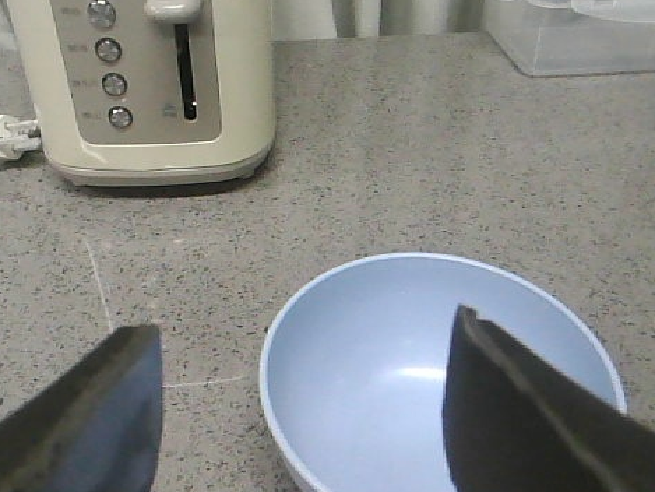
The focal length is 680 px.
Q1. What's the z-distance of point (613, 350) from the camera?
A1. 349 mm.

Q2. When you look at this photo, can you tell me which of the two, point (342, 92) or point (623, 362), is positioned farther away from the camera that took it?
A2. Point (342, 92).

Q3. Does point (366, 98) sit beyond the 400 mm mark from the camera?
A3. Yes.

